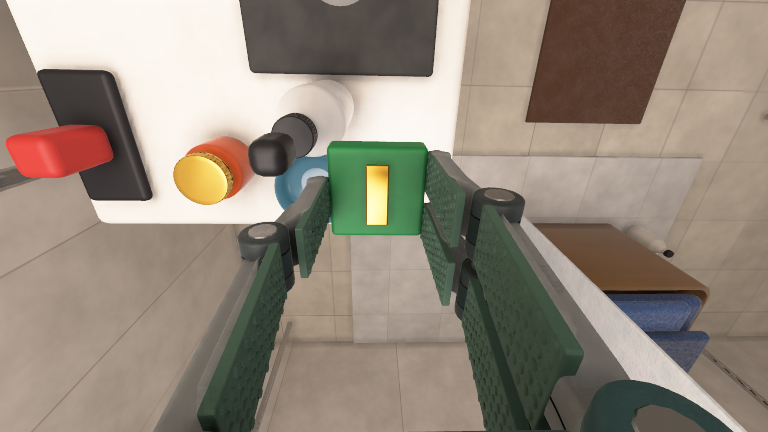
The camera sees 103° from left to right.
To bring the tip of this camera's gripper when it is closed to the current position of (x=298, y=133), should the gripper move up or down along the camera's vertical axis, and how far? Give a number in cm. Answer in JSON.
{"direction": "up", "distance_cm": 5.9}

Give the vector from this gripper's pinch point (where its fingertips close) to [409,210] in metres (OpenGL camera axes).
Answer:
(0.020, 0.001, -0.019)

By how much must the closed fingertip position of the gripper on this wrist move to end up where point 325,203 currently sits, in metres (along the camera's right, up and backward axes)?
(-0.030, 0.005, 0.000)

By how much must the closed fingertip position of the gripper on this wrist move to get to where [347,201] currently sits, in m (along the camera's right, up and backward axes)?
(-0.019, 0.007, -0.016)

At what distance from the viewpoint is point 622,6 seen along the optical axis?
3.643ft

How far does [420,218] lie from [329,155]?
0.070 metres

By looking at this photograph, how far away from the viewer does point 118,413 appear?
0.797m

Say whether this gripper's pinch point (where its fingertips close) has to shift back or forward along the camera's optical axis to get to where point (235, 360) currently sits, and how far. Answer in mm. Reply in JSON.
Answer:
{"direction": "back", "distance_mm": 103}

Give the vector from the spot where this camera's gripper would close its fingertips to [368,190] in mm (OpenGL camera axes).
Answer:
(-6, 13, -9)

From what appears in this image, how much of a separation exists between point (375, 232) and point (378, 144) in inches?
2.25

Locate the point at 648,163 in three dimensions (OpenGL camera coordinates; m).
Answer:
(1.187, 0.236, -1.371)

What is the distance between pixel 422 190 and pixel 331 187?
56 millimetres

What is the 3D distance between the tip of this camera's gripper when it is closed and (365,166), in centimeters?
2.9

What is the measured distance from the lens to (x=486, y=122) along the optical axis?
1.284 m

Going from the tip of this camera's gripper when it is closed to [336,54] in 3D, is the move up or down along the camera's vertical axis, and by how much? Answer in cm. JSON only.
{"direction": "up", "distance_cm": 20.3}

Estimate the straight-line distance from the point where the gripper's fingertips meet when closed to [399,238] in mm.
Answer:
1326

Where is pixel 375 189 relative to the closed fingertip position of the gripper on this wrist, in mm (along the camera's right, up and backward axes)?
(-1, 14, -9)

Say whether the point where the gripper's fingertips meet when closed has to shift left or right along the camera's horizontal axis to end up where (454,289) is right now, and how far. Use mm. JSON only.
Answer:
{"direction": "right", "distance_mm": 40}

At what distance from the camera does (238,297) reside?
0.326 feet

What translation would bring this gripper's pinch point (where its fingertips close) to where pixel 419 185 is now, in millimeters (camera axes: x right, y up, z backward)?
(26, 16, -12)
